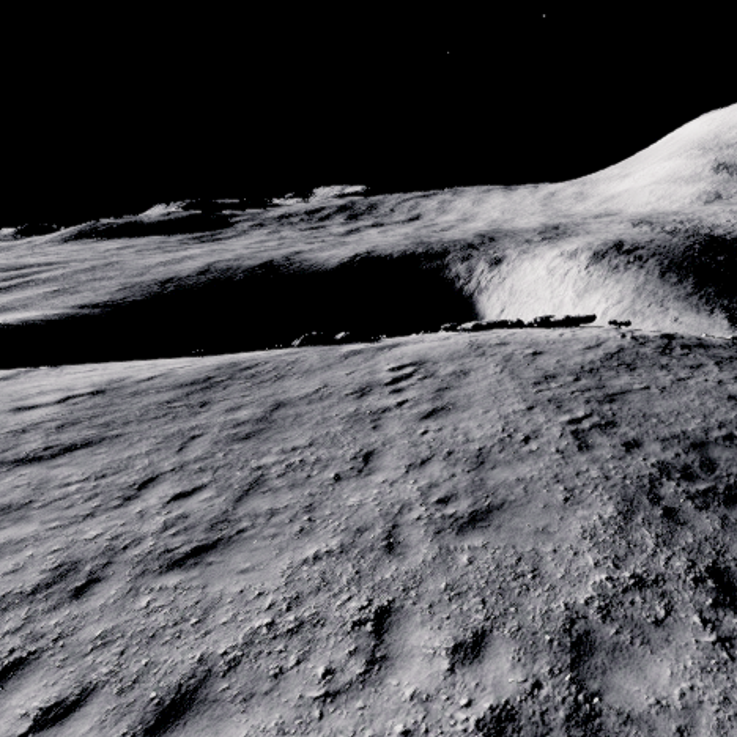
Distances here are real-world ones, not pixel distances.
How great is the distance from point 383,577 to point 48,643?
3.96 m

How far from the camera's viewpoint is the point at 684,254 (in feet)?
238

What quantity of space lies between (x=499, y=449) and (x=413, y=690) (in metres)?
5.24

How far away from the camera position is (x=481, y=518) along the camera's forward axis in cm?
733

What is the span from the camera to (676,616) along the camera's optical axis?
206 inches

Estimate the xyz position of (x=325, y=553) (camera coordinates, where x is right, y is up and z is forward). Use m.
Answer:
(-0.58, -2.59, 6.96)

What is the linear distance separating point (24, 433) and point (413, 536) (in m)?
10.7

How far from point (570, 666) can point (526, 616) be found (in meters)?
0.74

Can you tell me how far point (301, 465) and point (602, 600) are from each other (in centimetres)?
571

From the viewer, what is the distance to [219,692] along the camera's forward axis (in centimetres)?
506

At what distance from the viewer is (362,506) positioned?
7986 mm

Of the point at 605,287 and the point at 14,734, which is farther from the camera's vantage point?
the point at 605,287

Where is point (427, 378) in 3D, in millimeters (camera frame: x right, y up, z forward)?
(1657, -324, 13693)

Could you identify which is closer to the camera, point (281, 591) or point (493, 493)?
point (281, 591)

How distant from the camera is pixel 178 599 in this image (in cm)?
646

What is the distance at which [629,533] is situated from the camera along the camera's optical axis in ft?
21.9

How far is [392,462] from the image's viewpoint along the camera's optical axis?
9289mm

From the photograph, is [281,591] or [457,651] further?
[281,591]

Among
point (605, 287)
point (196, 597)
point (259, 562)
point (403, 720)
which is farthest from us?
point (605, 287)

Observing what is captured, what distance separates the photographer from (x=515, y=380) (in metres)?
12.9

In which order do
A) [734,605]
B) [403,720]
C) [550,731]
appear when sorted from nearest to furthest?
[550,731] → [403,720] → [734,605]

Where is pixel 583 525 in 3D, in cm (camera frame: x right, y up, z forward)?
(310, -227, 693)

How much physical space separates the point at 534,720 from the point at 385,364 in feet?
38.1
